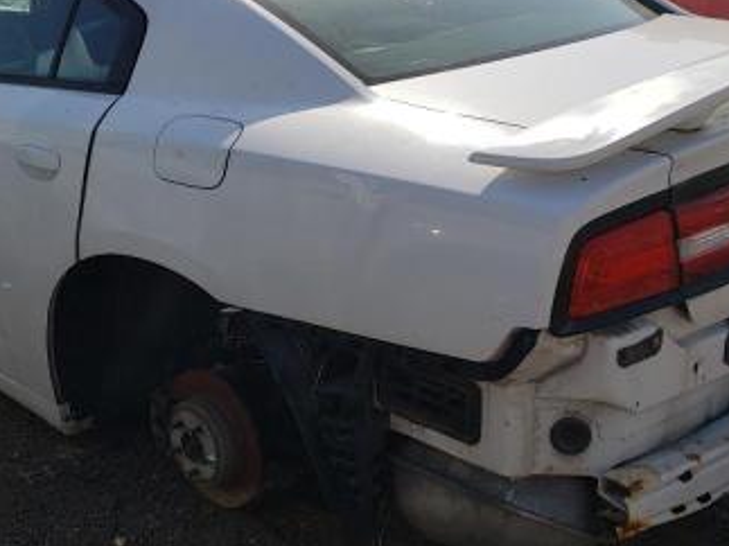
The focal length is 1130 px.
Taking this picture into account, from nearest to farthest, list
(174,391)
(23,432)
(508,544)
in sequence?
(508,544) → (174,391) → (23,432)

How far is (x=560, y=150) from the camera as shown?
191 centimetres

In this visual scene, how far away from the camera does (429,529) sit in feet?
7.84

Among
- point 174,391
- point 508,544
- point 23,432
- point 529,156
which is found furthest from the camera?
point 23,432

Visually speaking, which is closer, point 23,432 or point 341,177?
point 341,177

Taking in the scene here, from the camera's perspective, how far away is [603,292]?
200 centimetres

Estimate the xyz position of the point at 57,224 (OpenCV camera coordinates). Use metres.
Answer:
(-0.75, -0.12, 2.69)

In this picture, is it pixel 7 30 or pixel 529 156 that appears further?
pixel 7 30

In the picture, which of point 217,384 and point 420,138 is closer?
point 420,138

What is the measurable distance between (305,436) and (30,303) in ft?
3.05

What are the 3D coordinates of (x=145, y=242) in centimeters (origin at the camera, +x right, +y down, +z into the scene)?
(-49, -7, 248)

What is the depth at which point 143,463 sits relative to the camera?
3.15 m

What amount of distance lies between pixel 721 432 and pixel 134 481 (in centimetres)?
154

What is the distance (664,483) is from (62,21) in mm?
1800

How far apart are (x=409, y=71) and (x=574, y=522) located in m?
1.00

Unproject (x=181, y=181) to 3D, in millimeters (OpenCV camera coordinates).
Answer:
(-393, -196, 2392)

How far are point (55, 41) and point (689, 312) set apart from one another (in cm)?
168

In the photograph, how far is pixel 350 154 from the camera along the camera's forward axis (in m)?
2.17

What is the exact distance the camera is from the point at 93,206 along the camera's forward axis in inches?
102

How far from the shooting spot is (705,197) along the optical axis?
2139 mm

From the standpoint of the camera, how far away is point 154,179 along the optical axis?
2447 mm

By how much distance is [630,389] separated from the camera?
209 centimetres

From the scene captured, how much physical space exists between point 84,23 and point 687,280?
5.12 feet
